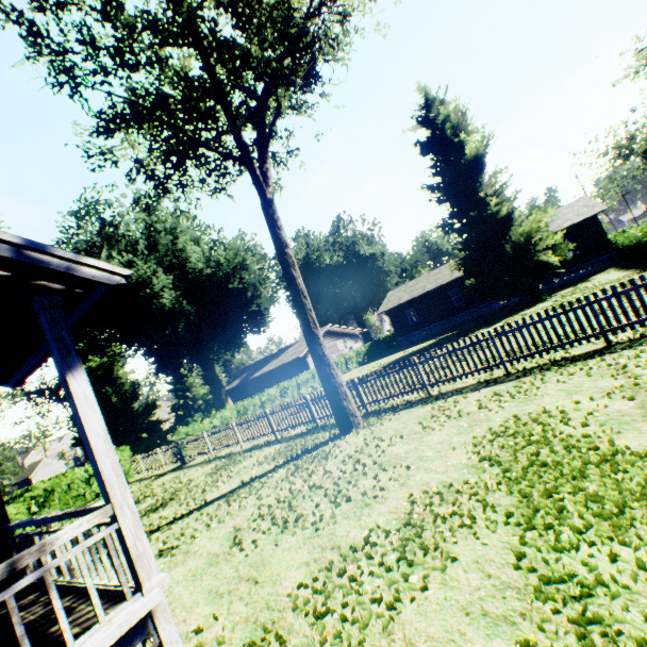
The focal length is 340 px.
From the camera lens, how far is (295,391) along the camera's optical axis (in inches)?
1112

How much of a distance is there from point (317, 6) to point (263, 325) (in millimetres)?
28816

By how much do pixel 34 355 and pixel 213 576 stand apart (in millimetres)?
4622

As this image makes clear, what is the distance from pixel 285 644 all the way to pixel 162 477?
59.0 feet

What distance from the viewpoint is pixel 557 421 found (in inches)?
224

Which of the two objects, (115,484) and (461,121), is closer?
(115,484)

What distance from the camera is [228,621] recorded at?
4291mm

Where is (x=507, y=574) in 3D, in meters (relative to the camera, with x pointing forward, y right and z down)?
(3.24, 1.77, 2.42)

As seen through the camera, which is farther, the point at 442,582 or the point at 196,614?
the point at 196,614

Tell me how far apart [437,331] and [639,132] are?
62.0m

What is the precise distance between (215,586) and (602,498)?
541 centimetres

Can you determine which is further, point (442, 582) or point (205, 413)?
point (205, 413)

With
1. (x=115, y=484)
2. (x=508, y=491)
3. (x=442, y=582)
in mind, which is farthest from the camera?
(x=508, y=491)

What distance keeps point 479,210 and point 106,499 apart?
28.5 metres

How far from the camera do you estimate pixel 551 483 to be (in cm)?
425

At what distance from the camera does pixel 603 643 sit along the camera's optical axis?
2.29 m

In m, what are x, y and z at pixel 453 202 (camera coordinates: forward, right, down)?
(29.65, 11.35, -10.49)

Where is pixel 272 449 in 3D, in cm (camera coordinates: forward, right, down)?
(1346, -200, 501)

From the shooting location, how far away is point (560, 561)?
3128 mm

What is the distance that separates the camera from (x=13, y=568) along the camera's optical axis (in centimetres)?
294

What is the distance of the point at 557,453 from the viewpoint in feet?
15.7

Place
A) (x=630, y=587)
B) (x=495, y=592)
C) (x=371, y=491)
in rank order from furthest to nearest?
(x=371, y=491) → (x=495, y=592) → (x=630, y=587)

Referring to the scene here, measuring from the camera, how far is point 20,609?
4.91 m
